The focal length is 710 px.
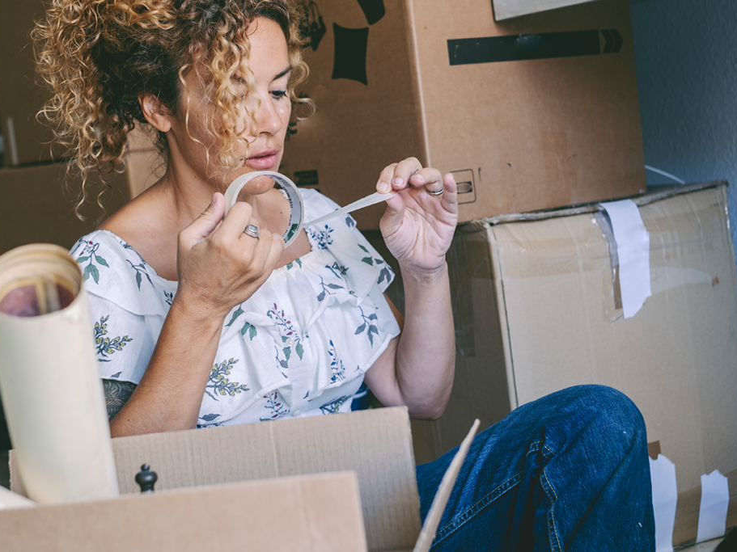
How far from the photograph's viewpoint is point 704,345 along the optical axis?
1163mm

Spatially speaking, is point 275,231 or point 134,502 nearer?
point 134,502

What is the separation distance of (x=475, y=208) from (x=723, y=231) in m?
0.46

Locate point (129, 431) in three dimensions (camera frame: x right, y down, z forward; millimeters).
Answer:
(-245, 160, 717)

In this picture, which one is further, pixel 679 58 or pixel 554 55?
pixel 679 58

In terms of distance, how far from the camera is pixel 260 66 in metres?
0.88

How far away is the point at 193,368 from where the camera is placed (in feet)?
2.33

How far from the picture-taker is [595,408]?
0.74m

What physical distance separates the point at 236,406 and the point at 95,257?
24 cm

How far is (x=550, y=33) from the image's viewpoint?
1076 millimetres

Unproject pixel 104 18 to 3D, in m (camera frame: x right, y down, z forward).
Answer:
(-0.33, -0.32, 0.88)

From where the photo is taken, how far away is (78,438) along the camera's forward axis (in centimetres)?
40

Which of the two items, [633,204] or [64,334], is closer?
[64,334]

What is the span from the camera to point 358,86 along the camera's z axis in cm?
106

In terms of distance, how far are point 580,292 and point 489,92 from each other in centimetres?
32

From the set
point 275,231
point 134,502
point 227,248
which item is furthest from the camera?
point 275,231

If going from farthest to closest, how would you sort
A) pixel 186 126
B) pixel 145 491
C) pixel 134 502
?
pixel 186 126 → pixel 145 491 → pixel 134 502

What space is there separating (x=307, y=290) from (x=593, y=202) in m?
0.51

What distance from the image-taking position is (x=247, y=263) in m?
0.67

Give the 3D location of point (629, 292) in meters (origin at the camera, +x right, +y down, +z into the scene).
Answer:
(0.39, 0.03, 1.07)

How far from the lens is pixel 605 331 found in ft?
3.49

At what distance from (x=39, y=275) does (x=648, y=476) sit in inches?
25.2

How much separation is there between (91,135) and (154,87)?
0.44 ft
